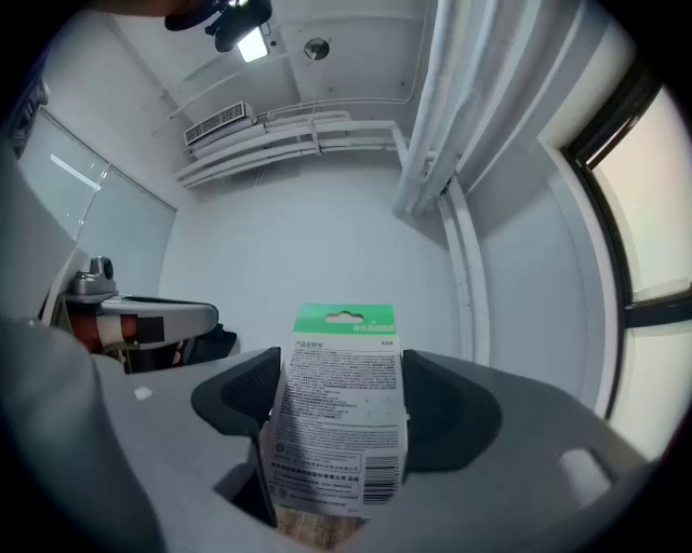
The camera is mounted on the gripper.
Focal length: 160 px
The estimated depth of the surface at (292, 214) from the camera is 1.55 meters.
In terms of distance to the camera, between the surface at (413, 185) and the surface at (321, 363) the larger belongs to the surface at (413, 185).
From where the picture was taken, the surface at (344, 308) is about 0.10 meters away.
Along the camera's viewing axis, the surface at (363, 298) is 1.33 meters out.
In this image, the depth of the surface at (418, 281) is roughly 1.32 meters.
